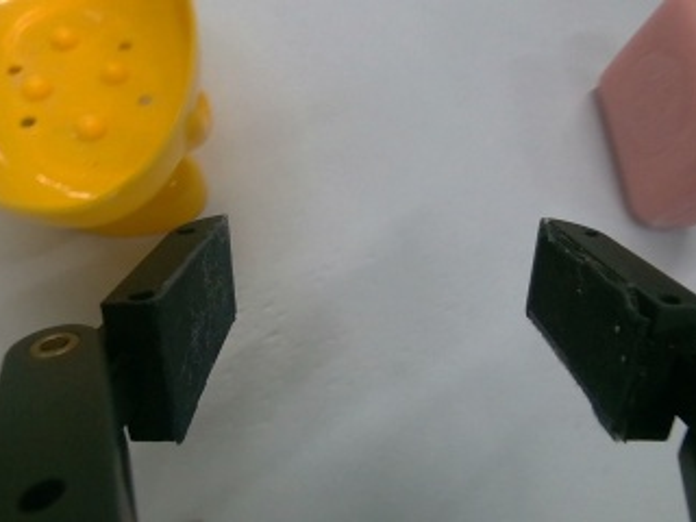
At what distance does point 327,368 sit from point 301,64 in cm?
12.3

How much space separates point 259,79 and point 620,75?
0.480 feet

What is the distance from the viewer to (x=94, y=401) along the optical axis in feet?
0.20

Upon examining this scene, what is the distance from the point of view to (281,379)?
0.446 feet

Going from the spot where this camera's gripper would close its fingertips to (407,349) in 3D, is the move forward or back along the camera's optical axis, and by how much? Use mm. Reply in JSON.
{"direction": "forward", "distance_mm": 34}

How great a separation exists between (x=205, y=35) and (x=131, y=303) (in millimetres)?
153

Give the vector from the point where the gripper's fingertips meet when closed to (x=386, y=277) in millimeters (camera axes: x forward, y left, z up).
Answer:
(43, -1, -3)

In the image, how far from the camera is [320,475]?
0.13 meters

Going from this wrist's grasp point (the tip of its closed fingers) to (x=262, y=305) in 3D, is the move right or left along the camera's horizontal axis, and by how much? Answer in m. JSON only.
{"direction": "left", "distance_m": 0.037}

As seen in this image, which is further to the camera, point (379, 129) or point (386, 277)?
point (379, 129)

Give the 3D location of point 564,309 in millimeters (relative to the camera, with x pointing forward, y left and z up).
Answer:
(94, -43, -10)

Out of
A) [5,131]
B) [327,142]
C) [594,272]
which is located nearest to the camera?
[594,272]

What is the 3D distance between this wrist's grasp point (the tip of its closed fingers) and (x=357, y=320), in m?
0.04

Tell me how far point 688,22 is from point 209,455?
20.8cm

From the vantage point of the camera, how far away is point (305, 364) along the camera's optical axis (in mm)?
139

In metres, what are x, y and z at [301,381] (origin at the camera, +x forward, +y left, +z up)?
(0.136, 0.014, -0.035)

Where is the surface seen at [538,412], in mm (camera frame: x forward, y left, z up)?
(143, -58, -46)

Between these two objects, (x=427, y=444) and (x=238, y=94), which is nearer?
(x=427, y=444)

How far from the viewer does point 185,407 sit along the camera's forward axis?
0.267 feet

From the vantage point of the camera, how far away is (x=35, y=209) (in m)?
0.10

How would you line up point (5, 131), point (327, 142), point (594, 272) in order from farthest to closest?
point (327, 142), point (5, 131), point (594, 272)

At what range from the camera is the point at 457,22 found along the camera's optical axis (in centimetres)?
21.7

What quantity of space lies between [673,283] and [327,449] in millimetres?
93

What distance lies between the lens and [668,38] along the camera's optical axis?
0.17 meters

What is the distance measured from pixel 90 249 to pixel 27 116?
41 millimetres

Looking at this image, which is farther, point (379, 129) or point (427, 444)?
point (379, 129)

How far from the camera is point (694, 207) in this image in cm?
16.4
